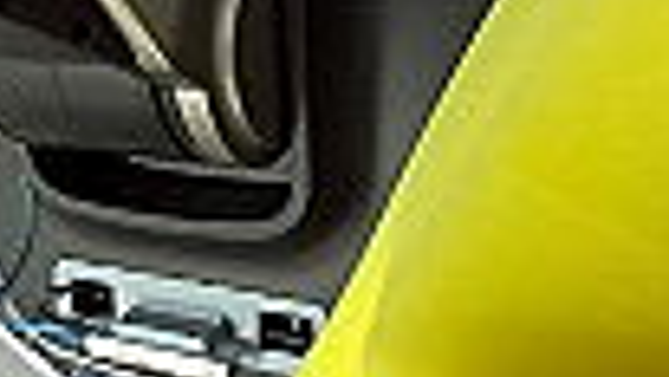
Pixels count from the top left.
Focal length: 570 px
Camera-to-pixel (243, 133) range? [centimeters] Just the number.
28.6
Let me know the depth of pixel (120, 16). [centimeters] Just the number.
23.6
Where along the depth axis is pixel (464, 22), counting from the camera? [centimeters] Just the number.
29.9
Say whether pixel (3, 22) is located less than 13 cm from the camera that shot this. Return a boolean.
False
